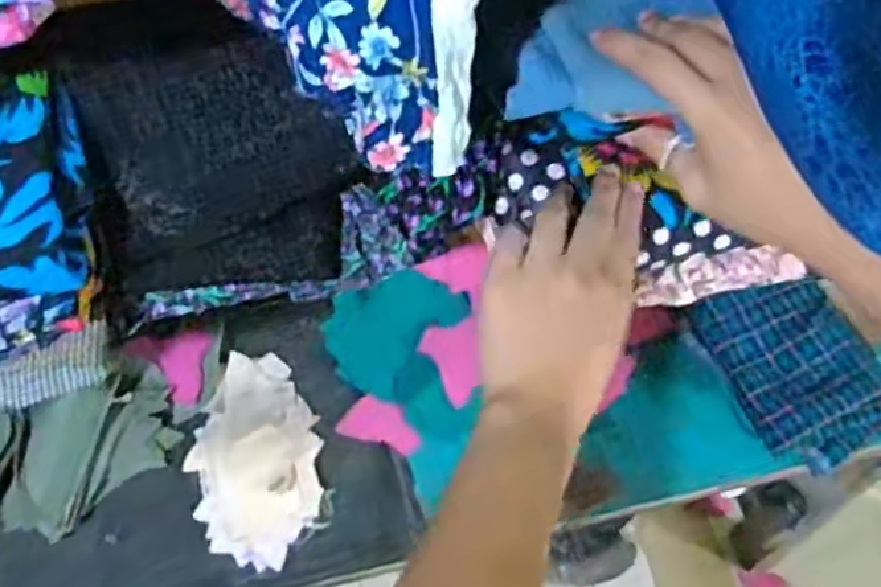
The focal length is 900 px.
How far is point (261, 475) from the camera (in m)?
0.703
